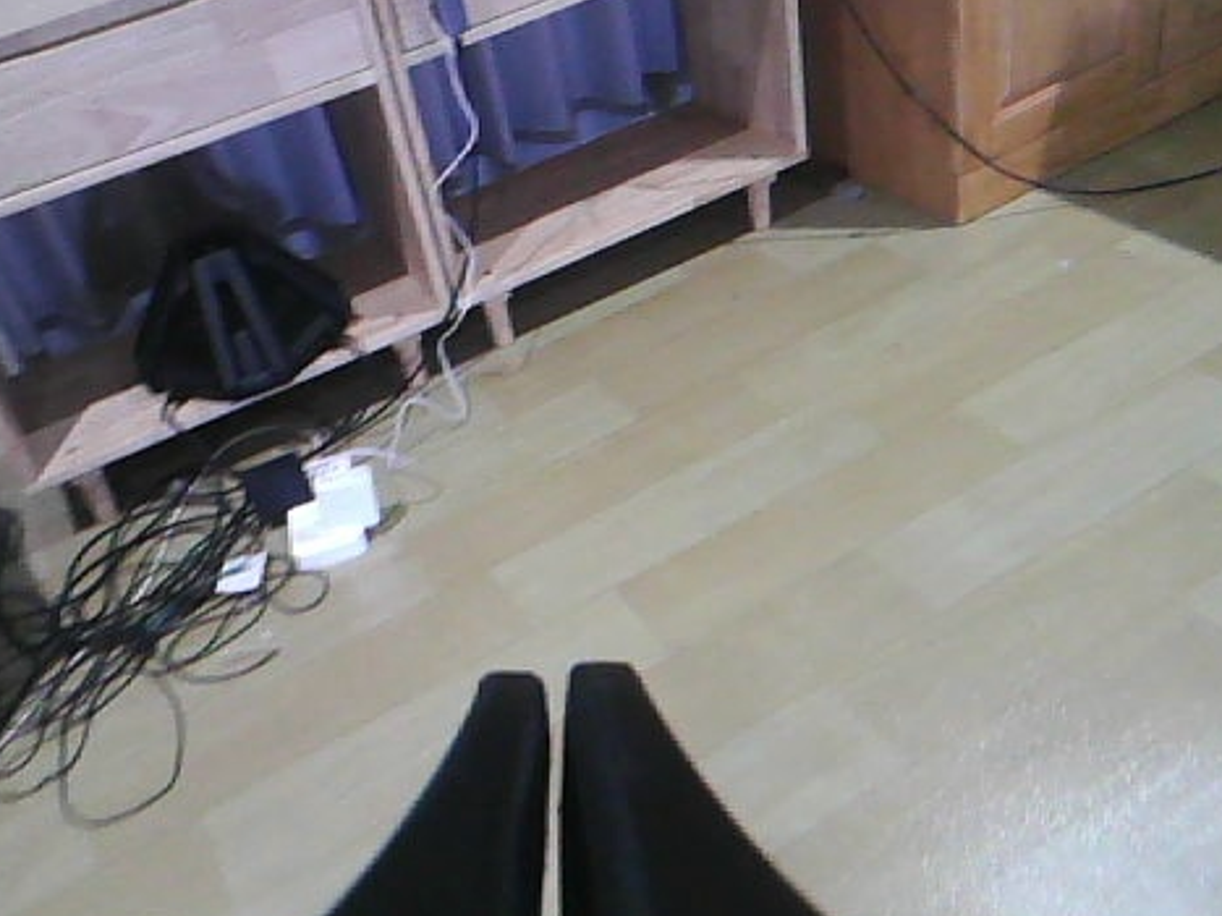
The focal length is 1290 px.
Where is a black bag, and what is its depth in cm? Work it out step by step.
Position in the image: (239, 312)
Edge pixels: (156, 286), (310, 363)
Apparent size = √((310 − 156)² + (363 − 286)²) = 172 px
Physical size ≈ 23.1 cm
Depth = focal length × physical size ÷ apparent size = 1290 × 23.1 ÷ 172 = 173.3 cm
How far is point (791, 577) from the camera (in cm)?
141.8
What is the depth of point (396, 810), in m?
1.266
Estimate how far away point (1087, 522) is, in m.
1.400
